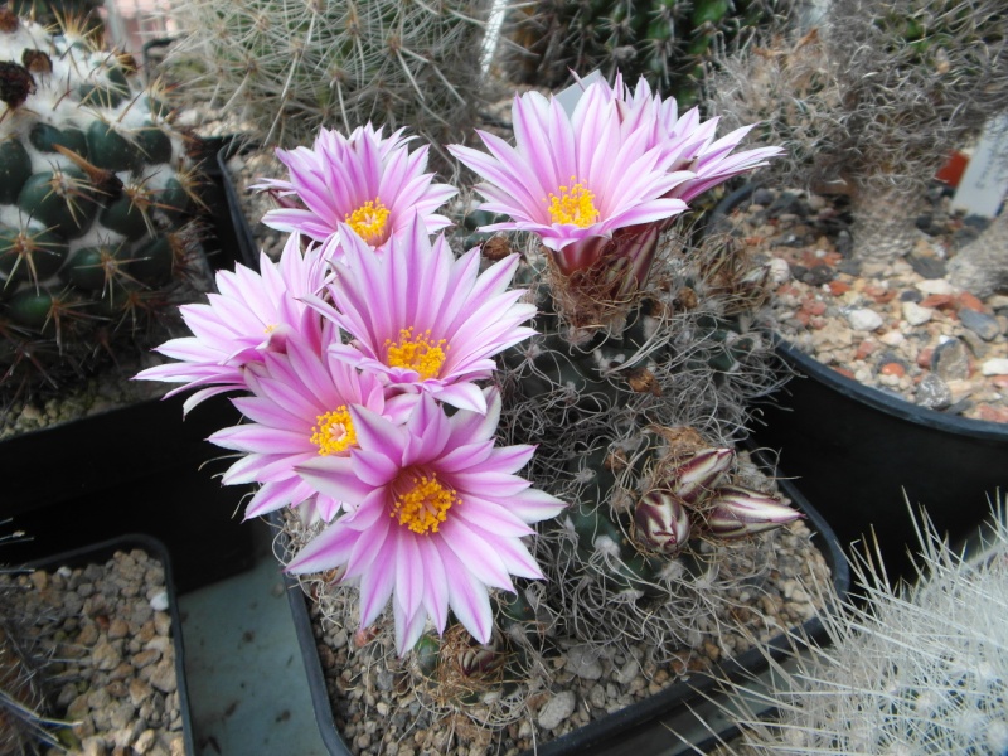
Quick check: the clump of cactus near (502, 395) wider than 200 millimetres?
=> Nope.
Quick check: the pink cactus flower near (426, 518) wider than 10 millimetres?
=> Yep.
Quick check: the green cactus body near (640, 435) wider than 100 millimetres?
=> Nope.
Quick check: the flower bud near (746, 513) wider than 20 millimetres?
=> Nope.
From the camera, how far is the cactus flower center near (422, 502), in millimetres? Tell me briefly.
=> About 143 millimetres from the camera.
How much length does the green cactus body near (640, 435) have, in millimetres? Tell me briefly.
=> It measures roughly 71 millimetres.
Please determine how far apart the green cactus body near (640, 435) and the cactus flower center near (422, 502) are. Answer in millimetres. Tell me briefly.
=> Best guess: 51 millimetres.
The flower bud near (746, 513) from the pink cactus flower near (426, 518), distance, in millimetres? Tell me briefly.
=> Just about 52 millimetres.
